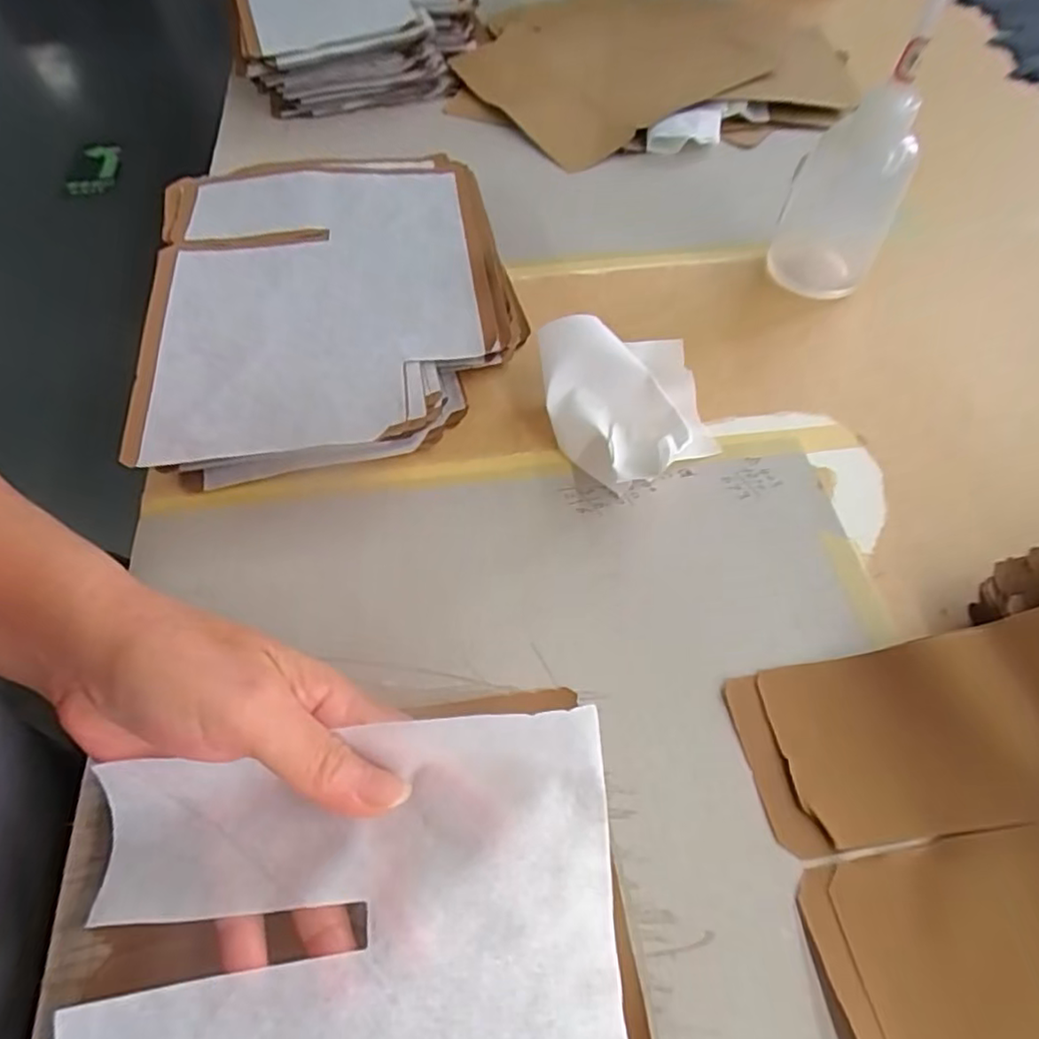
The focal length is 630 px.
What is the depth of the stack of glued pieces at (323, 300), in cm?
39.7
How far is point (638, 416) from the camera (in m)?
0.319
